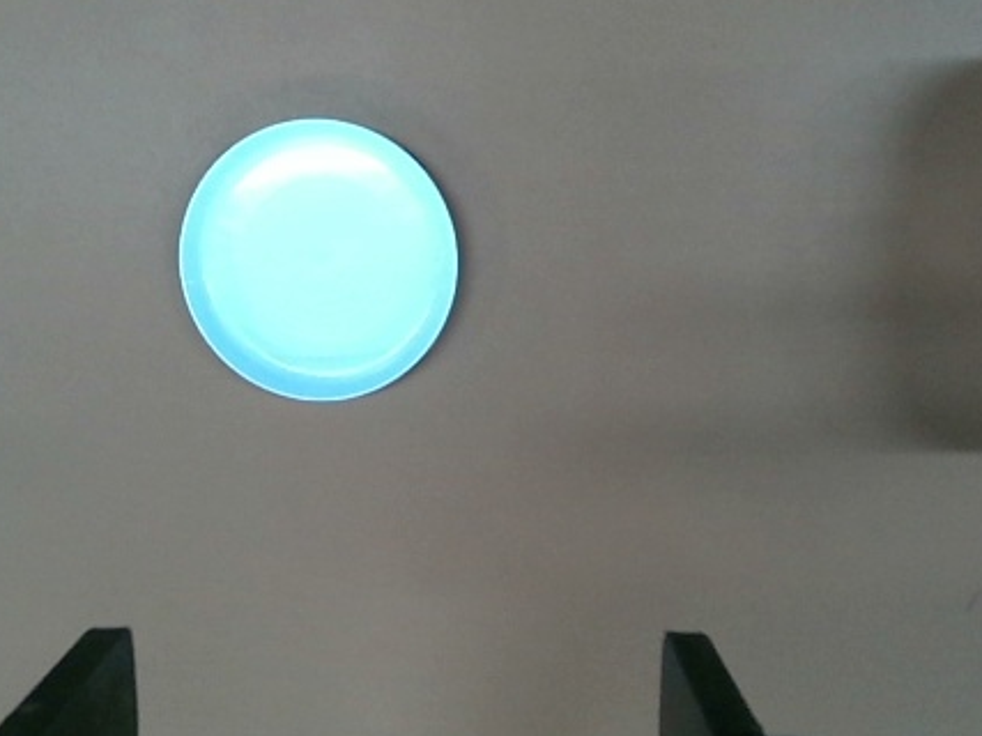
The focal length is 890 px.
### What's the actual width across the light blue plate @ [316, 231]?
0.184 meters.

